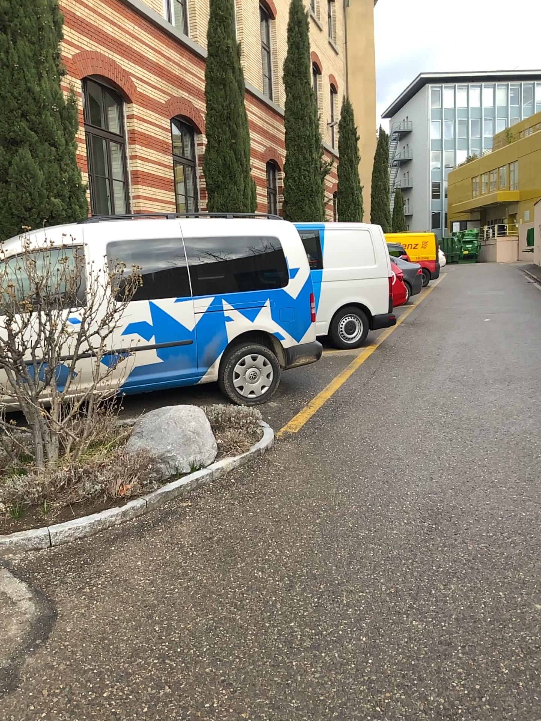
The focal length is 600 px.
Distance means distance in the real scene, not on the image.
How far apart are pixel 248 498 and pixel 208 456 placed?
479mm

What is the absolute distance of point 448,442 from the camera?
4.42m

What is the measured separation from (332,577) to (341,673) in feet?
2.10

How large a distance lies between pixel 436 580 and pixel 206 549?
1.16 metres

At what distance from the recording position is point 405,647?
2.32m

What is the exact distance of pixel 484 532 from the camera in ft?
10.4

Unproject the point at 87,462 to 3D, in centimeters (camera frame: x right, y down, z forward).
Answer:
(-110, 66, 363)

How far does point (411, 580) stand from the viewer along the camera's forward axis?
278 cm

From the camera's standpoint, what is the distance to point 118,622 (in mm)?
2523

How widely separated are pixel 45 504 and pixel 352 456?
2.09m

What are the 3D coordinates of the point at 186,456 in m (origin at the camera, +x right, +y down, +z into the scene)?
(-0.55, 0.69, 3.96)

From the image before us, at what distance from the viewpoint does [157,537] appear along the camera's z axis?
10.7 ft

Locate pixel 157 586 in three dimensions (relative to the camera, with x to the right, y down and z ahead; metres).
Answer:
(-0.52, 1.09, 2.79)

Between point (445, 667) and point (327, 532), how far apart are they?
3.68 ft

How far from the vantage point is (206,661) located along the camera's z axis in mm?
2270

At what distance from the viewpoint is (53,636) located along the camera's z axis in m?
2.44

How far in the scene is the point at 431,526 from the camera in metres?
3.28
